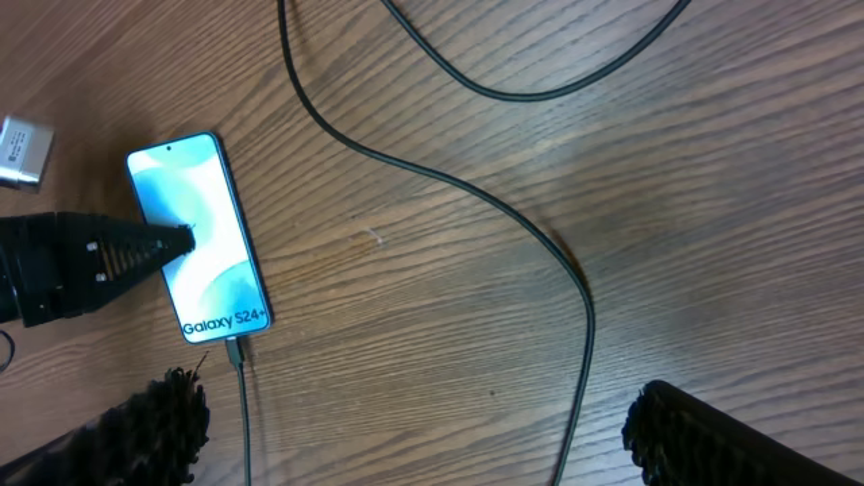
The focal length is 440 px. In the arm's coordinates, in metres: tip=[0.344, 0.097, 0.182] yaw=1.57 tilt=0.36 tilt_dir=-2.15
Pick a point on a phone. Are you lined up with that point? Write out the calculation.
Phone: at (178, 169)
Where the gripper would land: (522, 230)
Gap right in the image ~ -0.265 m
Gap up in the image ~ 0.030 m
Image right, in the arm's axes = (cos(yaw), sin(yaw)) = (cos(1.57), sin(1.57)) = (0.001, 1.000)
Image up, in the arm's axes = (-sin(yaw), cos(yaw)) = (-1.000, 0.001)
Move = gap right * image right + gap up * image up = -0.265 * (0.001, 1.000) + 0.030 * (-1.000, 0.001) = (-0.030, -0.265) m
Goal = tip + move = (0.344, 0.097) + (-0.030, -0.265) = (0.314, -0.168) m
Distance to move = sqrt((-0.030)**2 + (-0.265)**2) = 0.267 m
Lined up (within 0.02 m)? 0.267 >= 0.02, so no
